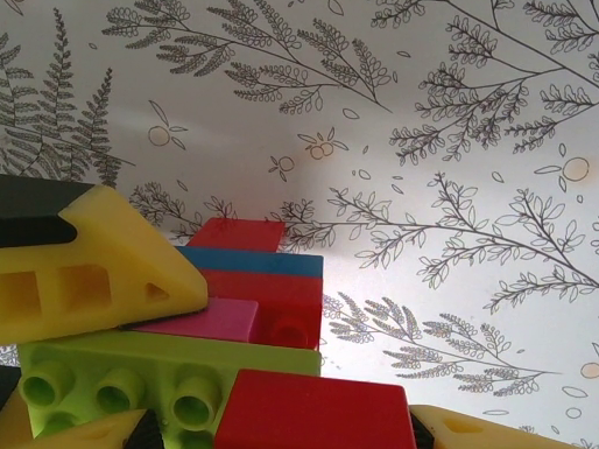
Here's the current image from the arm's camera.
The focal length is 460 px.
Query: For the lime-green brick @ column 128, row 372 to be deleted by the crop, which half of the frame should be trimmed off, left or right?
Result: left
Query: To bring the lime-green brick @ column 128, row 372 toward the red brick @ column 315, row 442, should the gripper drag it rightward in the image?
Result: yes
